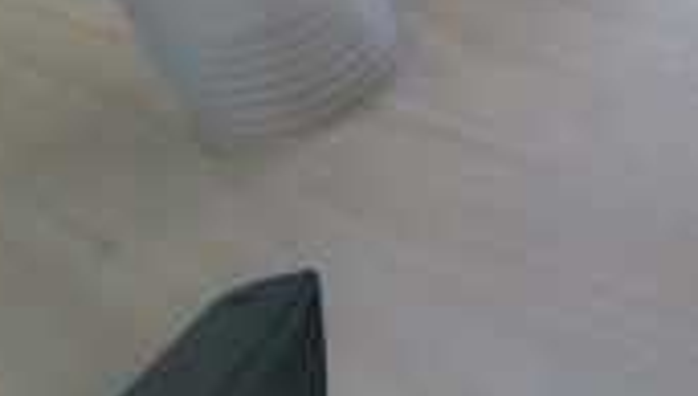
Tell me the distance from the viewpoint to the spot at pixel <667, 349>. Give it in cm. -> Approx. 17.0 centimeters
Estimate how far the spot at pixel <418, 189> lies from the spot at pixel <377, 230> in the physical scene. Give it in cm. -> Approx. 1.5 centimeters
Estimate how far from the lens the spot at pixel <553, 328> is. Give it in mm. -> Approx. 183 millimeters
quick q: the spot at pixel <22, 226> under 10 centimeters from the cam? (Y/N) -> N
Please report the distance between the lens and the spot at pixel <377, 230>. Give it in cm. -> Approx. 22.1 centimeters
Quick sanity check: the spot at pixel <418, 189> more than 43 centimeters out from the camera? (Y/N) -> N
